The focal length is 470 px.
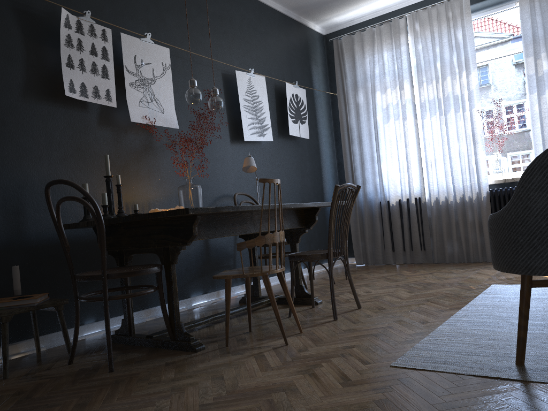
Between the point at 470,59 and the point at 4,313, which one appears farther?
the point at 470,59

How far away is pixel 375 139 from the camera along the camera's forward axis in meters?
5.55

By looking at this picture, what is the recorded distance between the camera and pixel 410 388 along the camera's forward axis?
1655mm

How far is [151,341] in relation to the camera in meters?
2.60

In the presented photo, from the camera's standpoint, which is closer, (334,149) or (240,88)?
(240,88)

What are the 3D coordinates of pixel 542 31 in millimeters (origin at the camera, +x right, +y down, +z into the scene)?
(2567, -1735, 4530)

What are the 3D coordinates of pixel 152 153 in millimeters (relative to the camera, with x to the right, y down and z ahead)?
(-932, -457, 3632)

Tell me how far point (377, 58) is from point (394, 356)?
14.1ft

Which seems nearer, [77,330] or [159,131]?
[77,330]

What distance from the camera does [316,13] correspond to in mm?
5549

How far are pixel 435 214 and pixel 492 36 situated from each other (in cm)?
202

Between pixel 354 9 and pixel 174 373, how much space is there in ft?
15.8

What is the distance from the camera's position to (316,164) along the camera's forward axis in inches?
222

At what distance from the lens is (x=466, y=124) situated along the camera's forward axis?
16.1 feet

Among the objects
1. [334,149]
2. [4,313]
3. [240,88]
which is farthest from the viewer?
[334,149]

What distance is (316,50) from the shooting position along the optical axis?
5886 mm

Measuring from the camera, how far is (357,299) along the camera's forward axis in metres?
3.11

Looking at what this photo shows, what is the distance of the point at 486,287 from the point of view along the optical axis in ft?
11.3

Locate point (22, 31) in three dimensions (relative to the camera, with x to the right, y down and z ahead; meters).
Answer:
(-1.53, -1.11, 2.90)

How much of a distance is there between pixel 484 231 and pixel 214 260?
2786mm

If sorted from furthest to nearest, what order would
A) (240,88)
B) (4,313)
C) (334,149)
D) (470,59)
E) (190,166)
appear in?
(334,149)
(470,59)
(240,88)
(190,166)
(4,313)

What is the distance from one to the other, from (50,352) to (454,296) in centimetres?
257

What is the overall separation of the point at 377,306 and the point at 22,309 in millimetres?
2093
